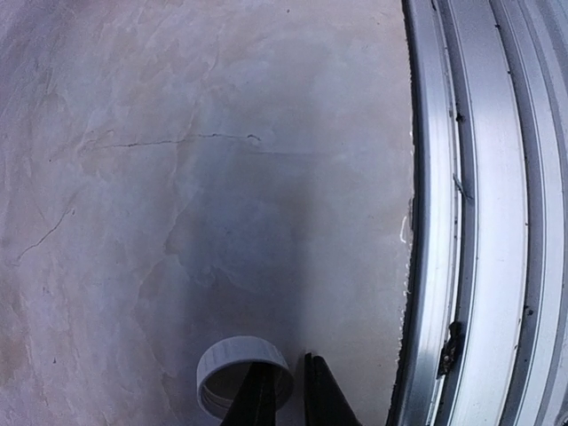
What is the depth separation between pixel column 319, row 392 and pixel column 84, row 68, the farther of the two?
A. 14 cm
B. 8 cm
B.
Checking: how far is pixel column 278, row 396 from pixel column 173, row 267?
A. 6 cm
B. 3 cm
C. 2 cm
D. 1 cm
A.
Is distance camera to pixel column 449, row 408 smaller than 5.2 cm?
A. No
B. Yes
A.
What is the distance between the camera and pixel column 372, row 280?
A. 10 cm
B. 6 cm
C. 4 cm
A.
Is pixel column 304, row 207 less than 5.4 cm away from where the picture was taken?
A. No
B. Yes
A.
